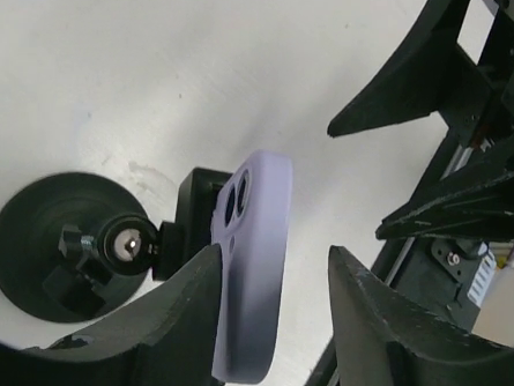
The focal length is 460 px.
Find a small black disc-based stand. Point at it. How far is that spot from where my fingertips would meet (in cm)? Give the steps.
Where the fingertips would meet: at (274, 255), depth: about 14.9 cm
Small black disc-based stand: at (31, 229), depth: about 31.9 cm
Ahead = object depth - fingertip depth = 31.9 - 14.9 = 17.0 cm
Right of the fingertips: about -17.4 cm
Down from the fingertips: about 0.2 cm
Straight-line distance = sqrt(ahead^2 + right^2 + down^2) = sqrt(17.0^2 + (-17.4)^2 + 0.2^2) = 24.3 cm
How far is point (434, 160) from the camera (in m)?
0.55
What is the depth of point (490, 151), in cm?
21.9
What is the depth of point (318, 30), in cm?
47.6
